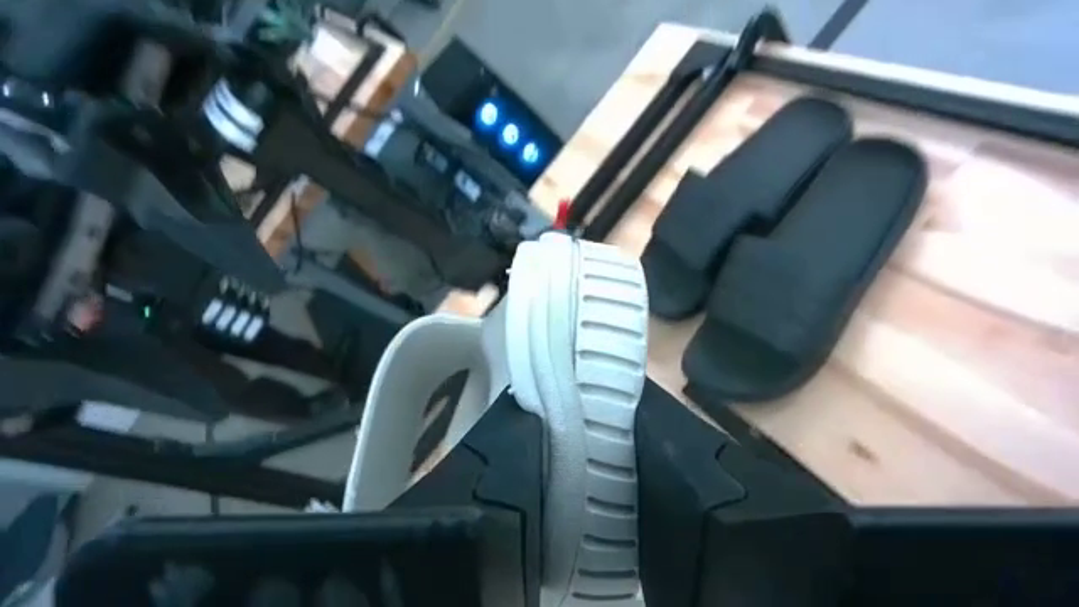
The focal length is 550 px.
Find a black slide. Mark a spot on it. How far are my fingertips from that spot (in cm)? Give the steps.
Where the fingertips would meet: pixel (588, 393), depth ≈ 10.9 cm
Black slide: pixel (729, 203), depth ≈ 51.9 cm
Forward = object depth - fingertip depth = 51.9 - 10.9 = 41.0 cm
Right of the fingertips ≈ 17.4 cm
Down from the fingertips ≈ -11.0 cm
Total distance = sqrt(forward^2 + right^2 + down^2) = sqrt(41.0^2 + 17.4^2 + (-11.0)^2) = 45.9 cm
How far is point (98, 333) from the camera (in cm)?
21.5
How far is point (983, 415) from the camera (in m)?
0.384
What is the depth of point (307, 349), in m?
2.037
